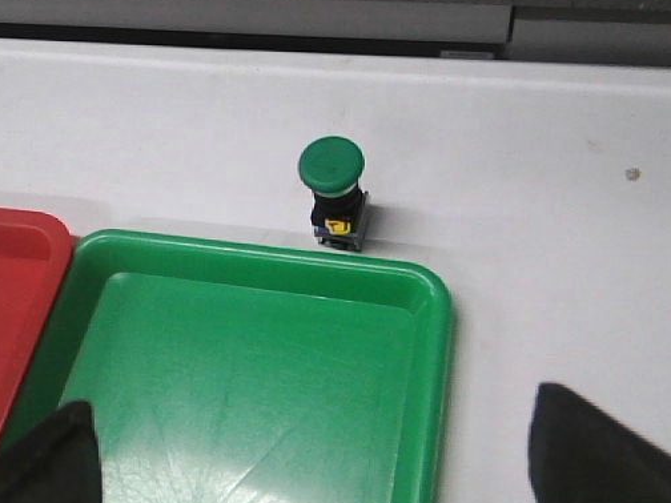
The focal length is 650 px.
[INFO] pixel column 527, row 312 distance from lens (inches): 15.8
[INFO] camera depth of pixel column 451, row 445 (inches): 14.5
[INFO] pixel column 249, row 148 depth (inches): 19.1
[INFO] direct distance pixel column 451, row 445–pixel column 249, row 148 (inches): 10.0
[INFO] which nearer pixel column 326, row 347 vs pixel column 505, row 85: pixel column 326, row 347
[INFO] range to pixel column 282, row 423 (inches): 15.0
